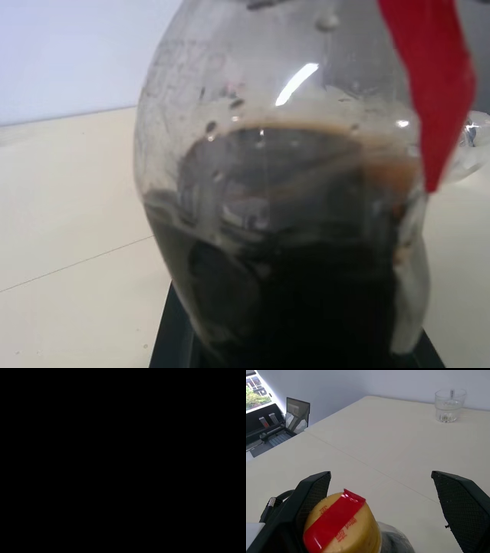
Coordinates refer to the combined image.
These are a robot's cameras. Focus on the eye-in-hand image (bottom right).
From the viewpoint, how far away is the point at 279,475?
1.395 ft

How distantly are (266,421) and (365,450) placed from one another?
1600mm

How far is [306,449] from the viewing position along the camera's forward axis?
508 mm

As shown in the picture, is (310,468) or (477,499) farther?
(310,468)

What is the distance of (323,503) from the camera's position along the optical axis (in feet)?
0.228

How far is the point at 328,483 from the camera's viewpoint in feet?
0.324

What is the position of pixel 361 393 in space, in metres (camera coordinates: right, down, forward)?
(-0.023, -0.355, 0.786)

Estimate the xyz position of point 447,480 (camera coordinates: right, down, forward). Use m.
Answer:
(0.047, 0.011, 0.085)

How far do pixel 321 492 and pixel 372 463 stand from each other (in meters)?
0.303

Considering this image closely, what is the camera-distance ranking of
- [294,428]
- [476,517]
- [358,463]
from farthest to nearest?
[294,428] > [358,463] > [476,517]

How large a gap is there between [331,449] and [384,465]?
0.618 ft

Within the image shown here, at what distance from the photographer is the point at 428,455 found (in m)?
0.364

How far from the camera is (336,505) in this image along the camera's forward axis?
6.8 cm

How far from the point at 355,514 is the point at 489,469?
342 millimetres

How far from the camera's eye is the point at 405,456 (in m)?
0.377

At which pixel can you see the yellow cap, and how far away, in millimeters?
[343,526], 59 millimeters

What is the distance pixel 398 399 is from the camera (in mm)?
665

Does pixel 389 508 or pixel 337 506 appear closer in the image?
pixel 337 506
